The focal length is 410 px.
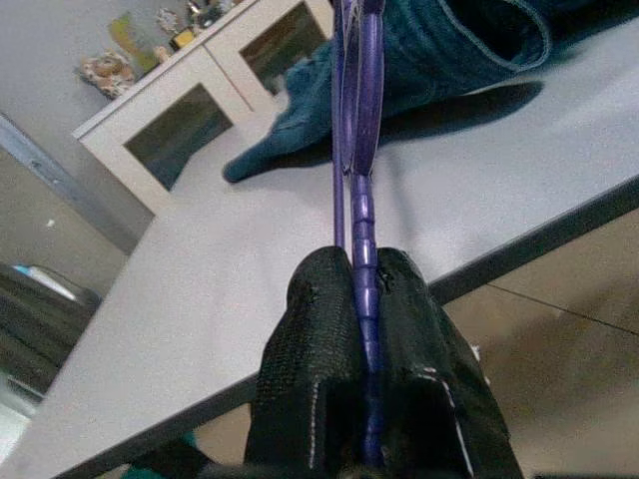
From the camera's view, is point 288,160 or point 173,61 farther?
point 173,61

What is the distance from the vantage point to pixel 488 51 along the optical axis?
0.703ft

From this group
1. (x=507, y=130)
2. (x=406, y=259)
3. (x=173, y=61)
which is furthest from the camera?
(x=173, y=61)

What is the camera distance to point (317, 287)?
7.3cm

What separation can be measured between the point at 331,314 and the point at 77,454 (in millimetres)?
275

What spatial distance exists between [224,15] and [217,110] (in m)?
0.237

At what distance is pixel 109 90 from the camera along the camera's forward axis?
118.9 cm

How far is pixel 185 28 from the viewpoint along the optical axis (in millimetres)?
1243

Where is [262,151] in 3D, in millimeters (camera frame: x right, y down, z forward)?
(-67, -97, 435)

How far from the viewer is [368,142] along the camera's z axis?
85 millimetres

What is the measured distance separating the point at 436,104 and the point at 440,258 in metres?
0.170

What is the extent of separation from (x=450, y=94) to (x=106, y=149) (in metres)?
0.906

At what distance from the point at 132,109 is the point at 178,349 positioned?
0.852m

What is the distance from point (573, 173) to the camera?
18.0 cm

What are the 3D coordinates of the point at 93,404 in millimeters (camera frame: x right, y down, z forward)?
(-169, 120, 291)

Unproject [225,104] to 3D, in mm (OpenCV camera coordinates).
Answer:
(-257, -354, 1042)

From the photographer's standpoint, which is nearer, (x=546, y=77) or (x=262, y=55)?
(x=546, y=77)

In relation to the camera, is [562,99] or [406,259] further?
[562,99]

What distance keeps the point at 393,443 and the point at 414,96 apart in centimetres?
25.4

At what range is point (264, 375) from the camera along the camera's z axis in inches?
2.52

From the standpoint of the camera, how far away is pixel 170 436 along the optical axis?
9.38 inches

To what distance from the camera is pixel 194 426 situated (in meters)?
0.235

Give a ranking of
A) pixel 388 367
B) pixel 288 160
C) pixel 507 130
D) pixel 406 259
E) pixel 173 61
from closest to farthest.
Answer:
pixel 388 367 → pixel 406 259 → pixel 507 130 → pixel 288 160 → pixel 173 61
